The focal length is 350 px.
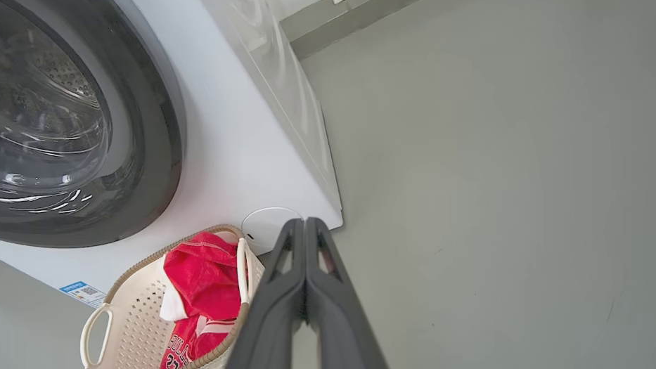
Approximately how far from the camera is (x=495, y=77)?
771 millimetres

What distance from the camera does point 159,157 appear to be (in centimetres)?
42.4

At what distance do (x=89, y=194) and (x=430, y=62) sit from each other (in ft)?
2.659

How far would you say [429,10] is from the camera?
109.7 centimetres

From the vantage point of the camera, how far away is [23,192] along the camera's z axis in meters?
0.483

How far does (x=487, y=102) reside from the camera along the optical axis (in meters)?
0.731

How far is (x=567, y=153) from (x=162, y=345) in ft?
2.528

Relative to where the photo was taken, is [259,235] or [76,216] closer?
[76,216]

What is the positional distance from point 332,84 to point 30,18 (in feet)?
2.590

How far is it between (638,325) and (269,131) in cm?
48.8

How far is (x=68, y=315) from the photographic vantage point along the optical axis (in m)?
0.818

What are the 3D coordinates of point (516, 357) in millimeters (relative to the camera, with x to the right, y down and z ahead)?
(223, 206, 418)

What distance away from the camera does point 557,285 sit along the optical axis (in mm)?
456

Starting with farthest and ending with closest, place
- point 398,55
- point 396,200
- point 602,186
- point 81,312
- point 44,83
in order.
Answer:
1. point 398,55
2. point 81,312
3. point 396,200
4. point 602,186
5. point 44,83

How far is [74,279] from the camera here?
2.099 ft

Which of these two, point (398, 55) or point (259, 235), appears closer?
point (259, 235)

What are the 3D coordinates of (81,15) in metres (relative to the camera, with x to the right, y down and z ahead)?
(-0.240, -0.165, 0.317)

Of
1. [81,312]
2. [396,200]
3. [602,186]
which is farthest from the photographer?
[81,312]

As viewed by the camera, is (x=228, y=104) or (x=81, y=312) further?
(x=81, y=312)

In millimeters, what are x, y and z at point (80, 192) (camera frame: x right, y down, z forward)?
(-367, 11, 476)

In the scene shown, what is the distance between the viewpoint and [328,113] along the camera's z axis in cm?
94.5

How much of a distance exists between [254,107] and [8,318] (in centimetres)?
114.3

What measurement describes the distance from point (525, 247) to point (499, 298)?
0.086 metres
